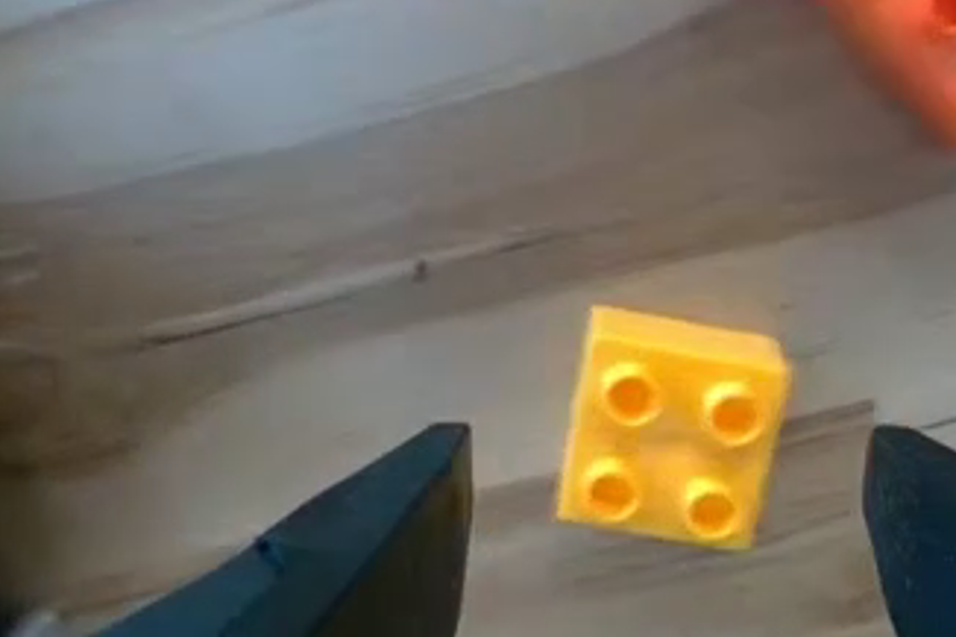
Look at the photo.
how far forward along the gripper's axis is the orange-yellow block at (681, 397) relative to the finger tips 0.034 meters
